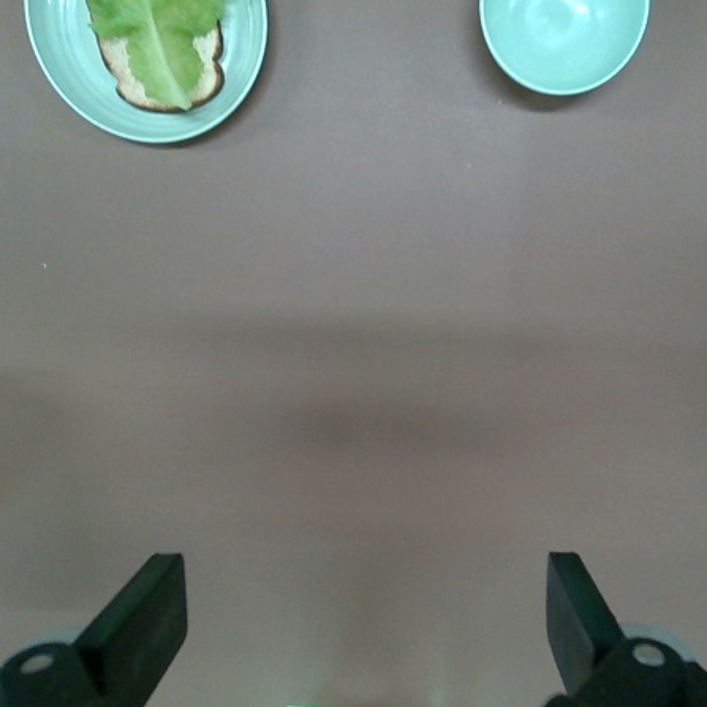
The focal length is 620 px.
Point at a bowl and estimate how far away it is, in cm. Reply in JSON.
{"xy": [562, 10], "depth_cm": 51.9}
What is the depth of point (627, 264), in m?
0.575
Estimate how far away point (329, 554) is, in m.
0.635
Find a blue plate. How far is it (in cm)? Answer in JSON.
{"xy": [65, 49], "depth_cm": 51.9}
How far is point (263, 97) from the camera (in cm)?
54.1
